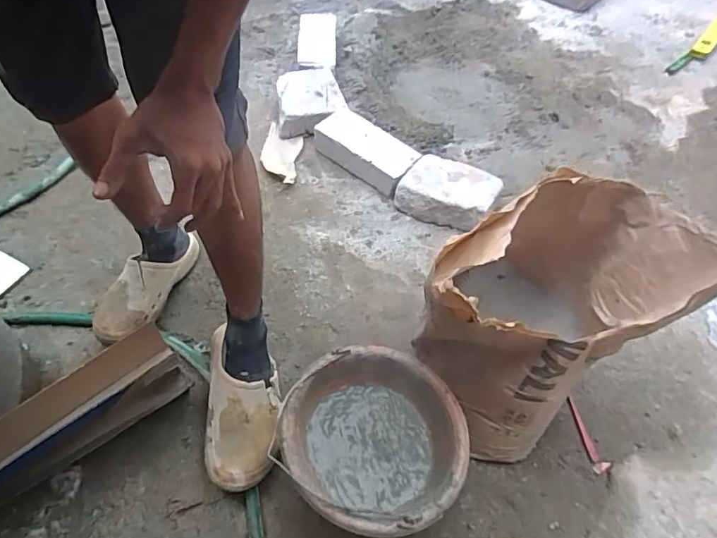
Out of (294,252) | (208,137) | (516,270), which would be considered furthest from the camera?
(294,252)

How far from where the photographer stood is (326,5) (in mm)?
1737

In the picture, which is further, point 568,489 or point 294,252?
point 294,252

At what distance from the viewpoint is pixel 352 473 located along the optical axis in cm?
70.9

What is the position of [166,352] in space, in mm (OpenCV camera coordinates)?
(-313, 135, 794)

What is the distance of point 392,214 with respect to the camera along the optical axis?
1.152 m

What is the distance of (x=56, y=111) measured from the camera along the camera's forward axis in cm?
58.7

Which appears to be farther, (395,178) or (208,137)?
(395,178)

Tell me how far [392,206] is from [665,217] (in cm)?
55.9

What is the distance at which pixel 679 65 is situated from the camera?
1593mm

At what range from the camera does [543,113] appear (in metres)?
1.433

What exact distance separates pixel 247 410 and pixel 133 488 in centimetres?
21.5

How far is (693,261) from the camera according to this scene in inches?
28.66

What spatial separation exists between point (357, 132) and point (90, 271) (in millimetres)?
684

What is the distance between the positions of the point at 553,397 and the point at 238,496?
489mm

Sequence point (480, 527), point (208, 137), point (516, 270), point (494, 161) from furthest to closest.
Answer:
point (494, 161) → point (516, 270) → point (480, 527) → point (208, 137)

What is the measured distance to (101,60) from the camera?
2.074 feet

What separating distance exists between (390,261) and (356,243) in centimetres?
8.5

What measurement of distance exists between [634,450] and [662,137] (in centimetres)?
87.9

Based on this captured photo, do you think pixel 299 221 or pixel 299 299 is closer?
pixel 299 299

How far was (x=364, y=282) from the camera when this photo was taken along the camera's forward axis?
3.407 ft

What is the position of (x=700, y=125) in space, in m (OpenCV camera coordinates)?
(0.909, -0.384, 1.442)

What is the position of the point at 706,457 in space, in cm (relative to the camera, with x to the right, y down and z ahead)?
(54.2, 29.7, 84.7)
